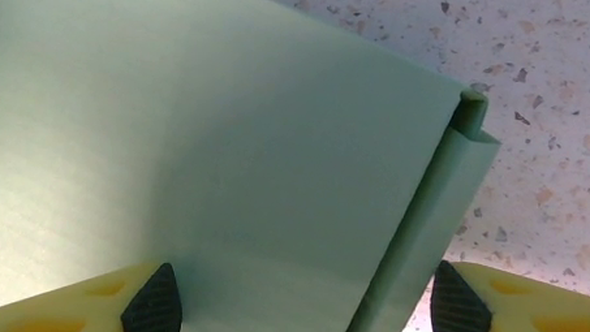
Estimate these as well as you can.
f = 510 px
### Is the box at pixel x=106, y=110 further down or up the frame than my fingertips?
Up

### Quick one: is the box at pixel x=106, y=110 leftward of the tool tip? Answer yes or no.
Yes

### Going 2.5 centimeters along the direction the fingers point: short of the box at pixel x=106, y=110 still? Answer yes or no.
No

